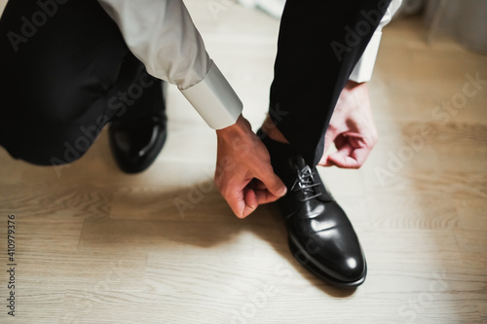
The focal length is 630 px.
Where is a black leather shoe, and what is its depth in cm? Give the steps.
Position in the image: (317, 223)
Edges: (260, 133), (350, 285)
Span in the image = √((350 − 260)² + (285 − 133)²) = 177 px
True span ≈ 26.2 cm
Distance = focal length × true span ÷ span in the image = 630 × 26.2 ÷ 177 = 93.3 cm
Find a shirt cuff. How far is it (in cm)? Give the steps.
Position in the image: (214, 99)
Edges: (202, 80), (231, 124)
Span in the image = √((231 − 202)² + (124 − 80)²) = 53 px
True span ≈ 6.9 cm
Distance = focal length × true span ÷ span in the image = 630 × 6.9 ÷ 53 = 82.0 cm
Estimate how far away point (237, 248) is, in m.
0.948
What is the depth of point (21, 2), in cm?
83.9
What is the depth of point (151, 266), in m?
0.927
